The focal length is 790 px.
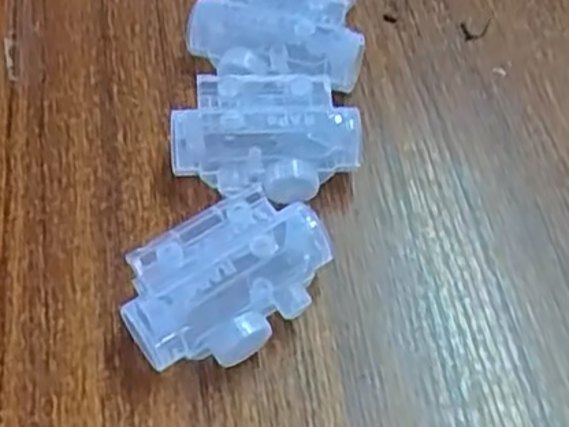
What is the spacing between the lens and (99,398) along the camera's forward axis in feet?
0.844

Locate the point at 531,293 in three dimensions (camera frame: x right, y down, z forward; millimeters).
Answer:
(89, 29, 280)

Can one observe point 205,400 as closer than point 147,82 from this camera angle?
Yes

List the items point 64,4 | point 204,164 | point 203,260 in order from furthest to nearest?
point 64,4
point 204,164
point 203,260

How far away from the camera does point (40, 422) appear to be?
0.253 metres

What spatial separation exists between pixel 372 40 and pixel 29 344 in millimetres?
190

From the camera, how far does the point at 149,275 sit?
253mm

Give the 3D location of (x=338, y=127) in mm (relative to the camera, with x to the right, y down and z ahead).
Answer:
(20, -32, 291)

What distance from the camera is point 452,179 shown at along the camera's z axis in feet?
1.001

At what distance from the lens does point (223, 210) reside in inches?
10.29

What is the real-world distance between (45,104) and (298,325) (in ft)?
0.451

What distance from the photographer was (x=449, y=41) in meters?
0.346

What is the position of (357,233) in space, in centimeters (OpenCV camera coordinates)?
(2.7, 0.7, 29.5)

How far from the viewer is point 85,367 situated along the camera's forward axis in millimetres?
263

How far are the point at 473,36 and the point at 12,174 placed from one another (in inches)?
8.00

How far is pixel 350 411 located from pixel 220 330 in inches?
1.98

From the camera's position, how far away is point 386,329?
271 mm

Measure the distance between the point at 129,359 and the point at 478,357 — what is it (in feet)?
0.386

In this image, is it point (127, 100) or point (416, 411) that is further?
point (127, 100)

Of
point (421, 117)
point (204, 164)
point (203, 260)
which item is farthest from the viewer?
point (421, 117)

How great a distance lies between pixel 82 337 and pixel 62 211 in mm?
51

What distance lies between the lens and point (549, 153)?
1.035 feet

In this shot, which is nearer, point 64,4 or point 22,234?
point 22,234
